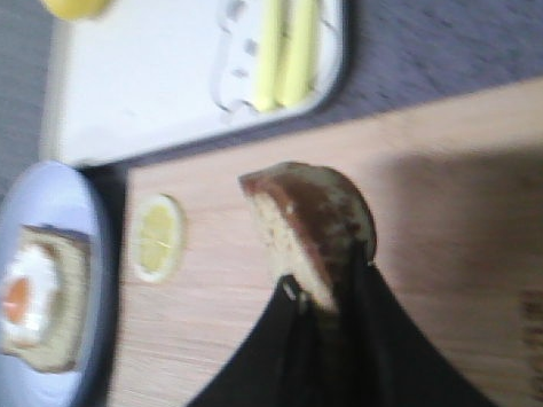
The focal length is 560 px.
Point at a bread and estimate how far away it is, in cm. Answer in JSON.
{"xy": [309, 211], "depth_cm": 11.1}
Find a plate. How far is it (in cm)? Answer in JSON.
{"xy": [28, 402], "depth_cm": 47.3}
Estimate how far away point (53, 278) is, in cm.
44.4
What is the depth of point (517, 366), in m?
0.217
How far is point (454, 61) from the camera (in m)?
0.286
